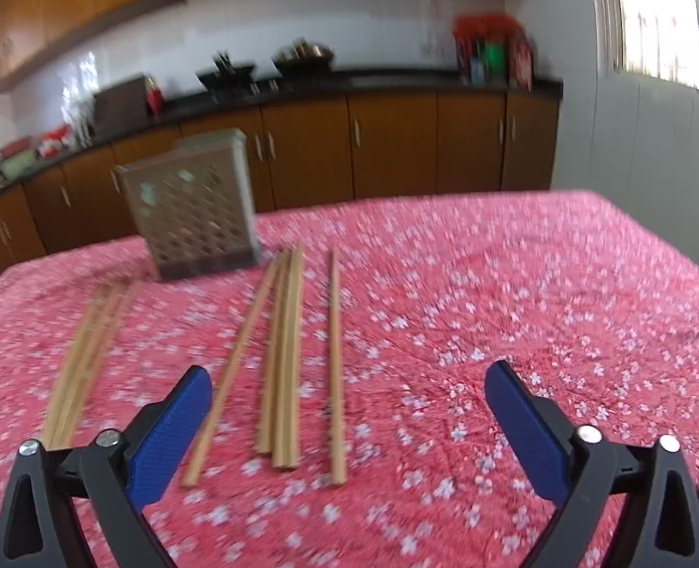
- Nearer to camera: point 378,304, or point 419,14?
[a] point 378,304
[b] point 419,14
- a
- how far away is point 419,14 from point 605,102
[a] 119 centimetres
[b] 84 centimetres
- a
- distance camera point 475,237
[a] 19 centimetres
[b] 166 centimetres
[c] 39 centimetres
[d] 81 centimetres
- c
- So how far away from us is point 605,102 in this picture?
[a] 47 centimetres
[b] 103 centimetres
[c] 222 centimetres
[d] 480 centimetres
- b
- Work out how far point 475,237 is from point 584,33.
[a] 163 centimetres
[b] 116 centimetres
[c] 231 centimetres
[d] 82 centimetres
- a
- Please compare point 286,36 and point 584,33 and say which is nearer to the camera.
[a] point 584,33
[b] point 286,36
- a
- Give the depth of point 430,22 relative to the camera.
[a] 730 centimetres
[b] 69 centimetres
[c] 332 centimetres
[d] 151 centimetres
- d
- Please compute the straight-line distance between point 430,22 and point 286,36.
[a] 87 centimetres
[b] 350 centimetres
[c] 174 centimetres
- a
